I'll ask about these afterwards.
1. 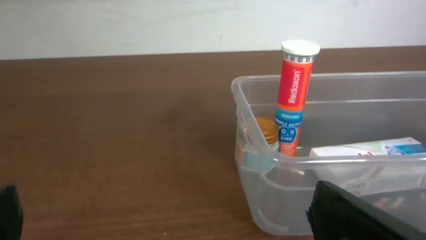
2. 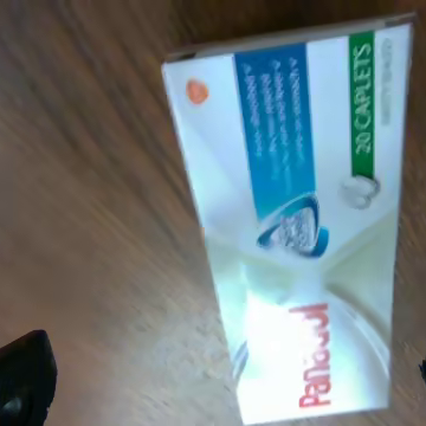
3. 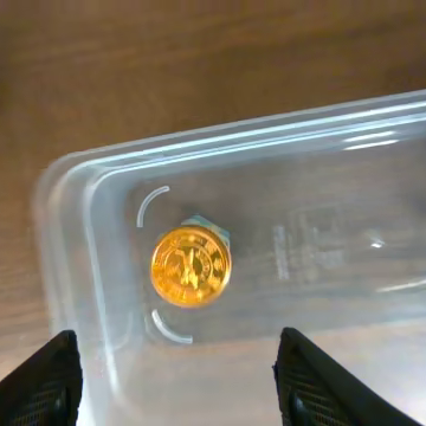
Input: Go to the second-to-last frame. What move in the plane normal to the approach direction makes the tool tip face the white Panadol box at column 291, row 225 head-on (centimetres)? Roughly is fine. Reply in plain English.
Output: 1 cm right and 3 cm up in the gripper frame.
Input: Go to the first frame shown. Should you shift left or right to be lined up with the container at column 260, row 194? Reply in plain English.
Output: Going by the photo, right.
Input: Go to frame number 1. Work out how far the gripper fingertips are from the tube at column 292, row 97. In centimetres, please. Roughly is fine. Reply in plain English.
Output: Estimated at 24 cm.
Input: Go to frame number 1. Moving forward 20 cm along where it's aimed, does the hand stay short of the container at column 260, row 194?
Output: no
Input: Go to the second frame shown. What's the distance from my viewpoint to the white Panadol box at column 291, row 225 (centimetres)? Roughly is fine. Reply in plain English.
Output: I'd say 10 cm.
